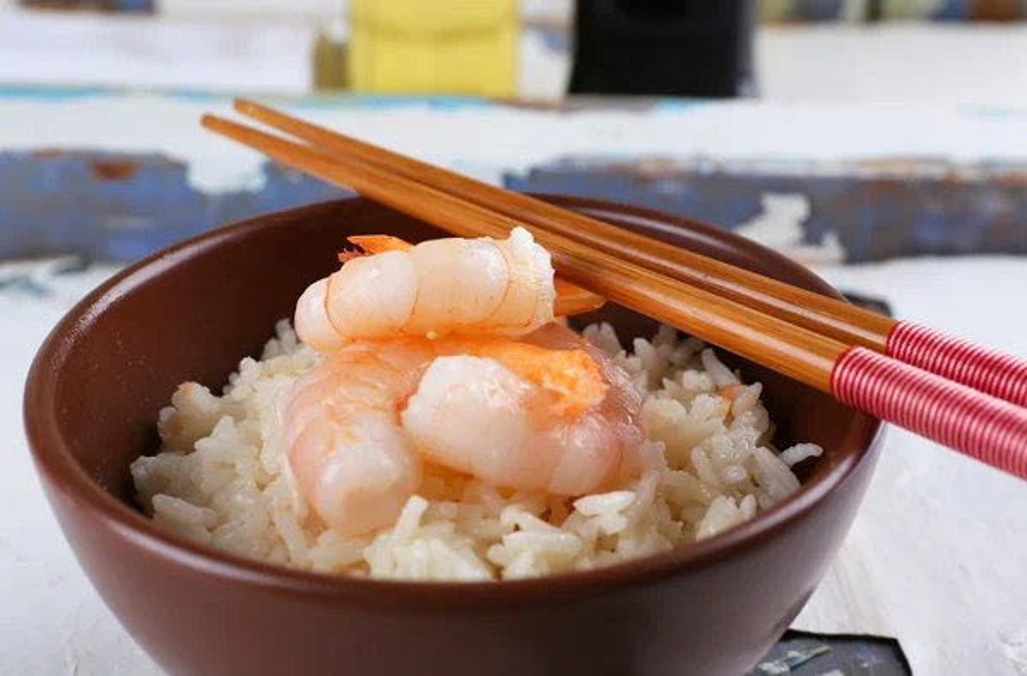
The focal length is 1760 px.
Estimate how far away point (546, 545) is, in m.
0.25
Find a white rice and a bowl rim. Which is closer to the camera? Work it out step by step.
White rice: at (461, 510), depth ≈ 26.3 cm
Bowl rim: at (392, 591), depth ≈ 22.7 cm
Depths: 22.7 < 26.3
Closer to the camera: bowl rim
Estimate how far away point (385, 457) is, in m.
0.26
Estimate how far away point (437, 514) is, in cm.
25.9
